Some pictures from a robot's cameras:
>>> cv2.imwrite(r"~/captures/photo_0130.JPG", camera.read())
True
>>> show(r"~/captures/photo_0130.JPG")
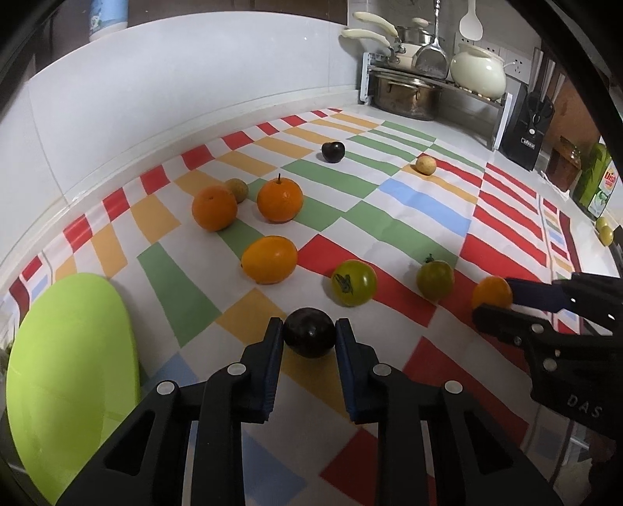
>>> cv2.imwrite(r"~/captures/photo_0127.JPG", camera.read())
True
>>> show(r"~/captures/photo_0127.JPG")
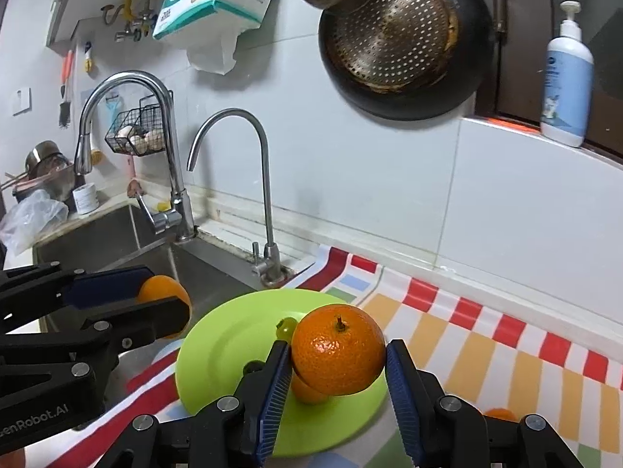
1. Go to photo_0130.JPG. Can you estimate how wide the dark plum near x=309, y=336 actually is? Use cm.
~2.8 centimeters
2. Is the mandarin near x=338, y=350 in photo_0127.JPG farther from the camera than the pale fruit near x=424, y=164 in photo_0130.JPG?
no
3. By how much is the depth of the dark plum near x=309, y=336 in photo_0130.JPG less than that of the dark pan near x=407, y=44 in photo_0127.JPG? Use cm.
13.1 centimeters
